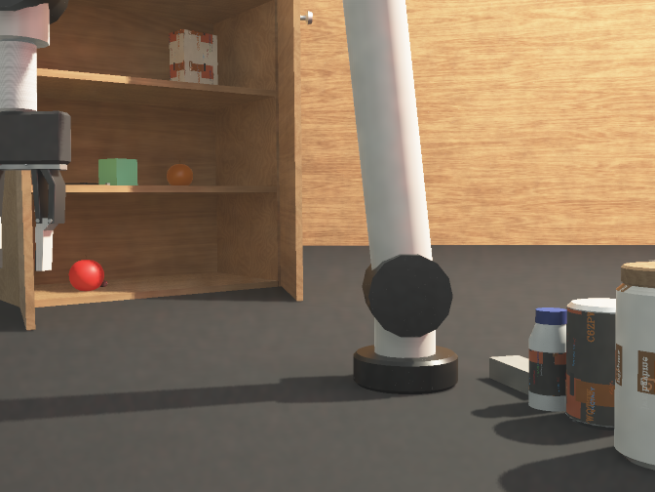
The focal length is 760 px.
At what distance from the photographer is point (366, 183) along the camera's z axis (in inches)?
33.03

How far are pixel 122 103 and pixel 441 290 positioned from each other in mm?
1359

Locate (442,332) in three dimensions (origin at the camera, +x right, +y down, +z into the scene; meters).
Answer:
(0.180, 0.136, 1.203)

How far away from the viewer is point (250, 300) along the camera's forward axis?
5.316 feet

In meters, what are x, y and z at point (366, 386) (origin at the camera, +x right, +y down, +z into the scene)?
(0.043, 0.153, 0.831)

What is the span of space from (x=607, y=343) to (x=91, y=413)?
1.610 ft

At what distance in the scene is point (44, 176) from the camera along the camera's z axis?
82.6 centimetres

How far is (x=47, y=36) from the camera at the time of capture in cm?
83.7

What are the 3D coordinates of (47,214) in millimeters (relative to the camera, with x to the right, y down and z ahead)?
(-314, -35, 841)

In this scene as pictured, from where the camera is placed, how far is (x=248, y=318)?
135.7 centimetres

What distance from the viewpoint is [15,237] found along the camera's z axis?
5.046ft

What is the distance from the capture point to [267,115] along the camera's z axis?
1.889 meters

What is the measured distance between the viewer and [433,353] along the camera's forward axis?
84.9cm

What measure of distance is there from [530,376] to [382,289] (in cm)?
17.3

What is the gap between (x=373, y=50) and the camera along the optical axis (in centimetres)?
81.5
